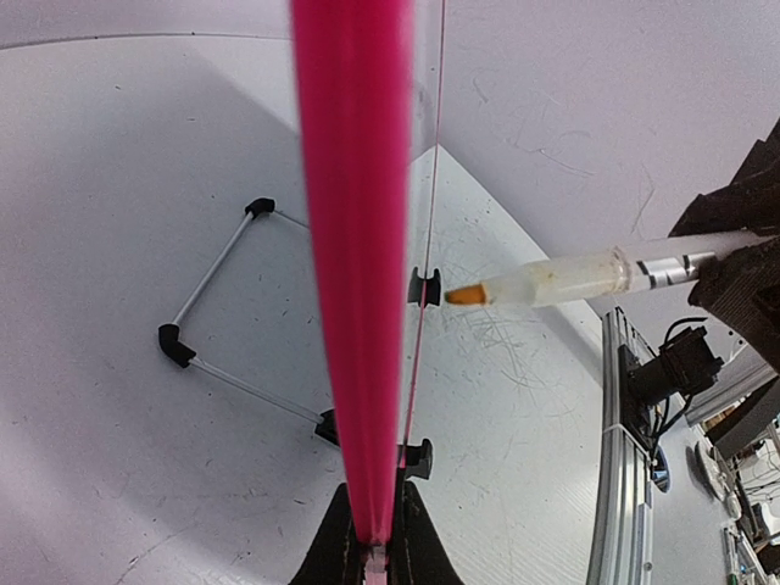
Q: what sideways move puts the gripper in line with the marker at x=673, y=261? A rough figure will do.
A: right by 6 cm
Q: wrist cam: the marker at x=673, y=261 above or below the jaws' center line, how far
A rough figure will do.
A: up by 6 cm
